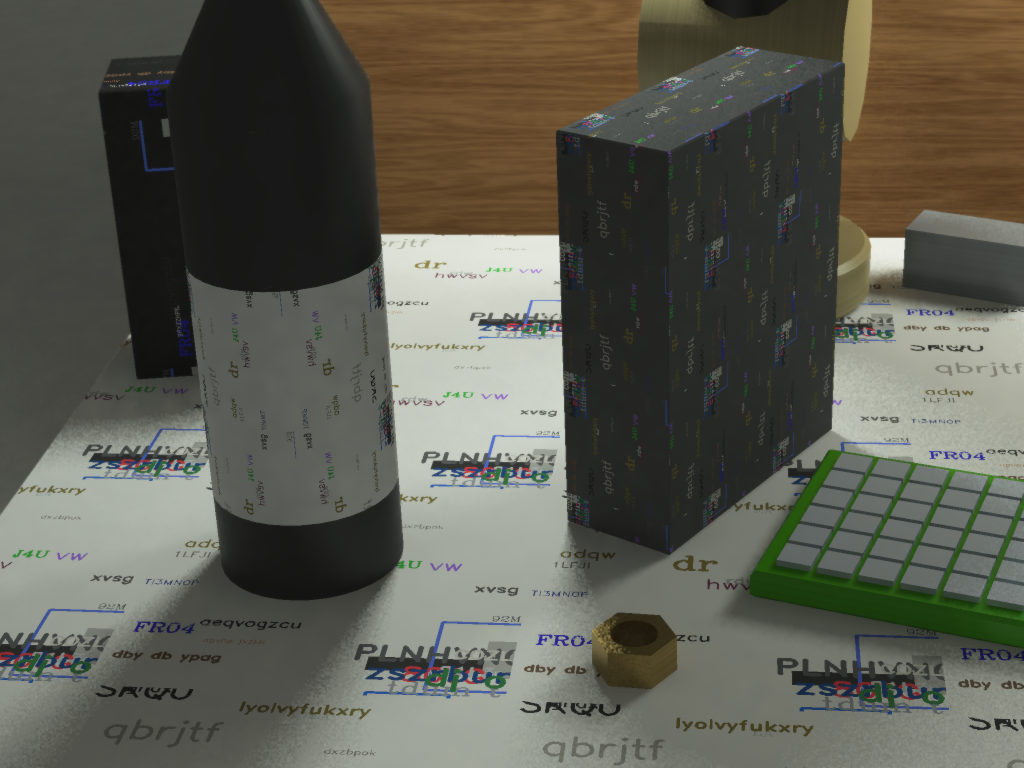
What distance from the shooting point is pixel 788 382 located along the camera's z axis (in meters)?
0.98

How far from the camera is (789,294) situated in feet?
3.13

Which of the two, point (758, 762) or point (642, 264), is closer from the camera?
point (758, 762)

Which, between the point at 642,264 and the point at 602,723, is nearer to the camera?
the point at 602,723

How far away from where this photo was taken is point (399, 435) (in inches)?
41.18

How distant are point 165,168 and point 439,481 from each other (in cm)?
24.0

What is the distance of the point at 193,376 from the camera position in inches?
44.26

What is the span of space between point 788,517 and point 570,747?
0.19 metres

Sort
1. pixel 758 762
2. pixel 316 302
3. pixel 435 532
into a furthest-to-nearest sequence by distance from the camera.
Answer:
pixel 435 532
pixel 316 302
pixel 758 762

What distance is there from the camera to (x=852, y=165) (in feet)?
5.20

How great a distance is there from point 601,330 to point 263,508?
0.17 m

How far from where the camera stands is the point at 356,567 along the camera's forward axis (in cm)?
89.9

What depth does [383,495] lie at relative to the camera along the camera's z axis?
0.90 metres

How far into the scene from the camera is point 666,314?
868mm

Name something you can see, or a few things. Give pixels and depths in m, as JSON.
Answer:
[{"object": "nut", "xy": [634, 650], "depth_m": 0.819}]

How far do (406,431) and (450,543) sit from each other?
125mm

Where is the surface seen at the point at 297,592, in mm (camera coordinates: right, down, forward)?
(-99, 96, 896)

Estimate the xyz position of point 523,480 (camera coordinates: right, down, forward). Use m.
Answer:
(0.006, 0.050, 0.995)
